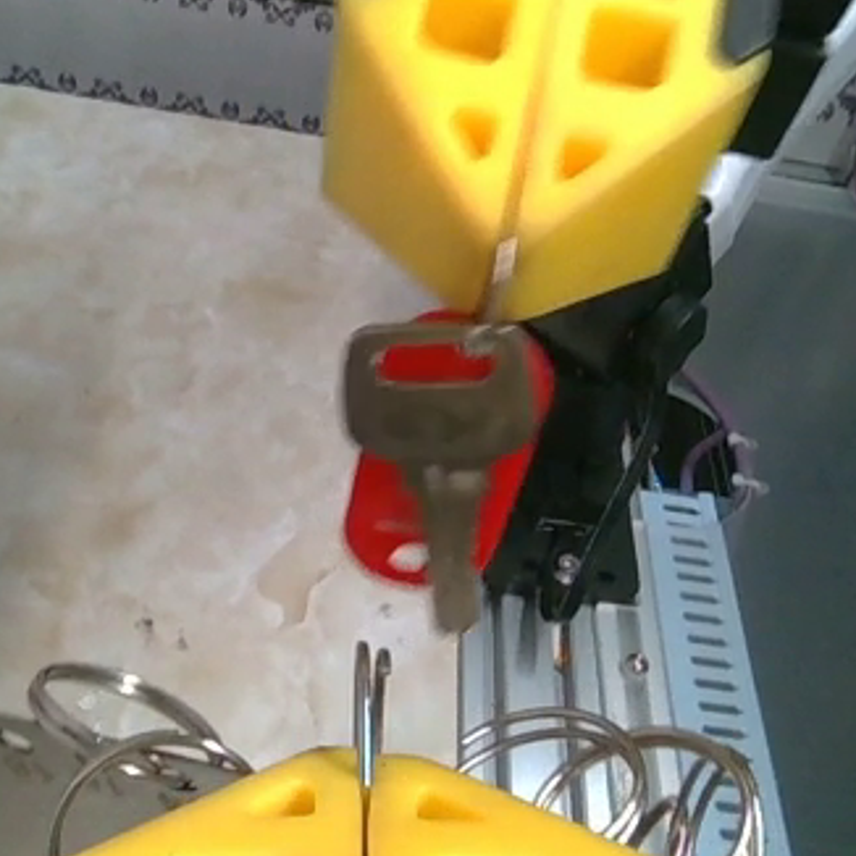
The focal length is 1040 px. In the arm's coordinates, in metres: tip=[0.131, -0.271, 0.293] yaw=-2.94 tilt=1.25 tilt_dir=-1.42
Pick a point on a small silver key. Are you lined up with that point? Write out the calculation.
Small silver key: pixel (442, 410)
Spot straight below the gripper: below the image
Offset right in the image ≈ 0.009 m
Offset up in the image ≈ 0.051 m
Image right, in the arm's axes = (cos(yaw), sin(yaw)) = (cos(-2.94), sin(-2.94)) = (-0.980, -0.200)
Image up, in the arm's axes = (-sin(yaw), cos(yaw)) = (0.200, -0.980)
Move = offset right × image right + offset up × image up = 0.009 × (-0.980, -0.200) + 0.051 × (0.200, -0.980) = (0.001, -0.052) m
Goal = tip + move = (0.131, -0.271) + (0.001, -0.052) = (0.132, -0.323) m
Distance to move = √(0.001² + (-0.052)²) = 0.052 m
Lined up (within 0.02 m)? 0.052 ≥ 0.02, so no
